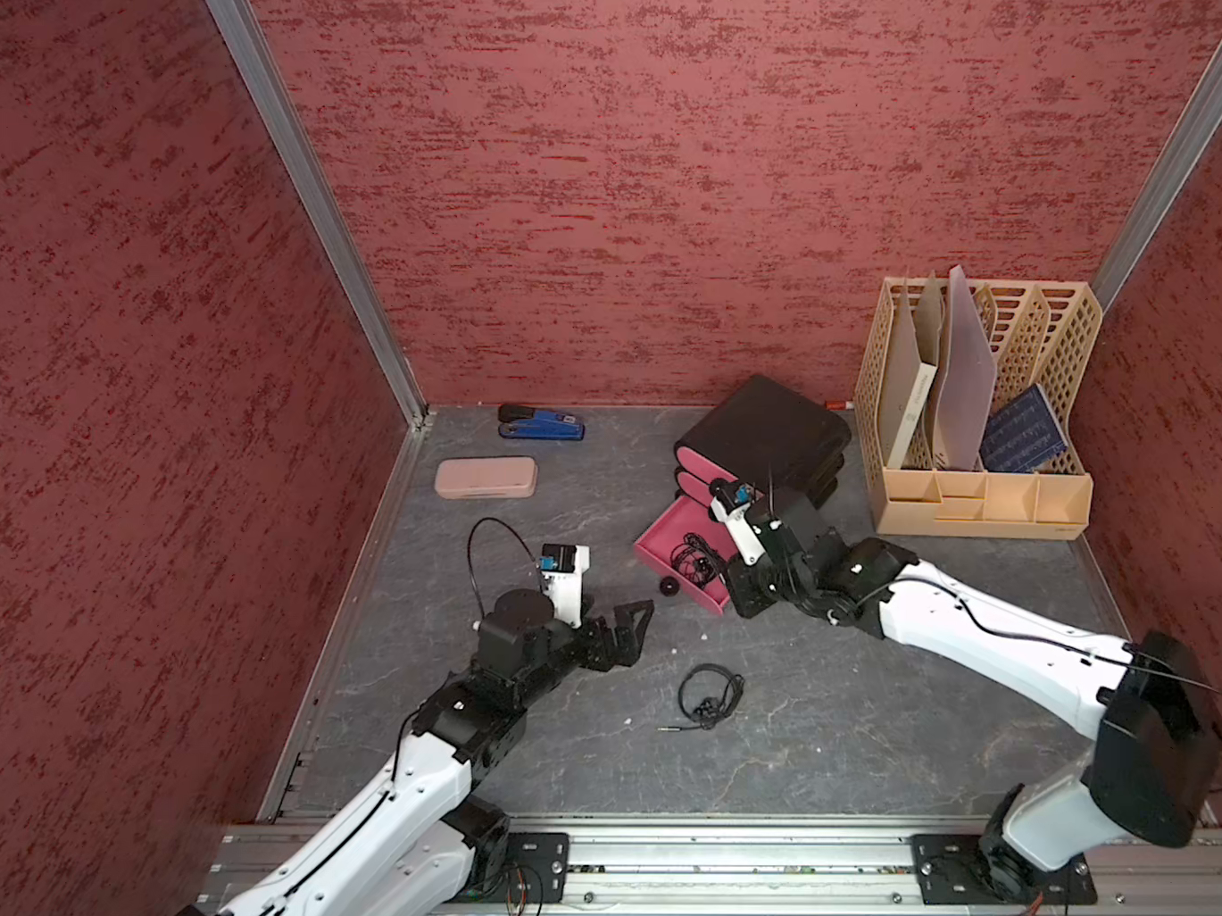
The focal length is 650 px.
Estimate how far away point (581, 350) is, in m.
1.167
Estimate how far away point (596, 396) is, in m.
1.258
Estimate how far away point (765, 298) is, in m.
1.080
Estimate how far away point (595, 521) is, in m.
1.073
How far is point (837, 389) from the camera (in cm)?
123.7
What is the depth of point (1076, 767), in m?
0.556
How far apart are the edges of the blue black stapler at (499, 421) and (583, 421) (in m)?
0.157
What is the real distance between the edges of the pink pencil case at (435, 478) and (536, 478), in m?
0.173
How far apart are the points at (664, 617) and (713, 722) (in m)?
0.172
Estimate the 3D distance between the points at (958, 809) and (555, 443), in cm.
84.0
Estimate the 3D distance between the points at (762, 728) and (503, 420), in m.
0.696
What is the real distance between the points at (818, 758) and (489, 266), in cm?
87.5
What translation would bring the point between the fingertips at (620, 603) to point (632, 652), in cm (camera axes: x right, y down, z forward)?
2.4, 3.6, -9.2
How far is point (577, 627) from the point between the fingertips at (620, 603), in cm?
10.4
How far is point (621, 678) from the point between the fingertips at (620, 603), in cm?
15.2
